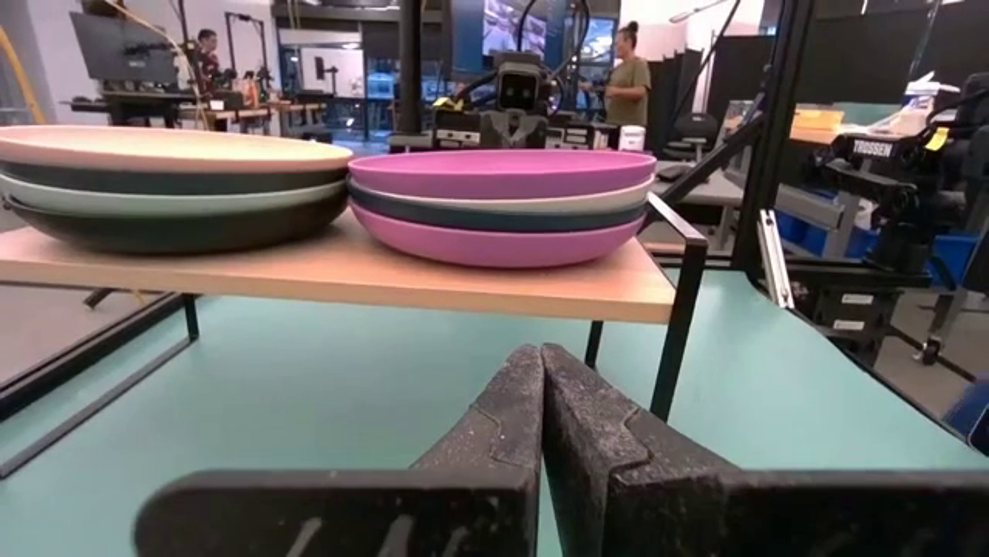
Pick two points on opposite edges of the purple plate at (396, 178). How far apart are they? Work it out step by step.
Actual size: about 16.5 cm
Edge pixels: (353, 174), (652, 174)
Apparent size = 652 - 353 = 299 px
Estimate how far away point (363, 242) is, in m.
0.31
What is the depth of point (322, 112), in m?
4.33
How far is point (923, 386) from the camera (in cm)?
198.5
